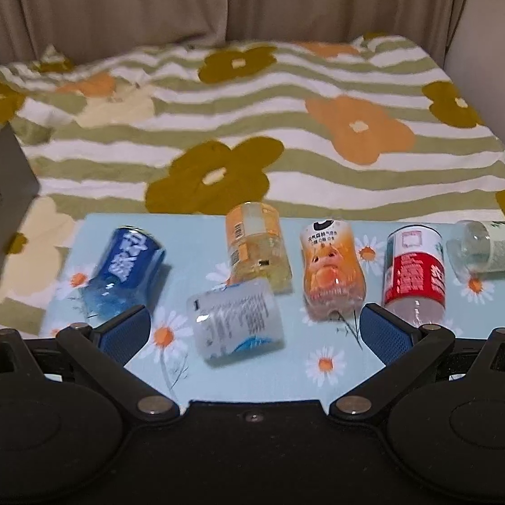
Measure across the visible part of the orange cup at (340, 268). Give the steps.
Actual span ≈ 5.4 cm
Edges: (304, 271), (361, 267)
Span in the image = √((361 − 304)² + (271 − 267)²) = 57 px
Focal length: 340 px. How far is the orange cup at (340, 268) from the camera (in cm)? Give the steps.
Distance = focal length × actual span / span in the image = 340 × 5.4 / 57 = 32.2 cm
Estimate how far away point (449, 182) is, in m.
0.646
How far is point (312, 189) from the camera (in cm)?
64.2
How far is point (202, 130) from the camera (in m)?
0.819
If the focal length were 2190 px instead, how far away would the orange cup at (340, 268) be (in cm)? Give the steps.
Distance = focal length × actual span / span in the image = 2190 × 5.4 / 57 = 207.5 cm
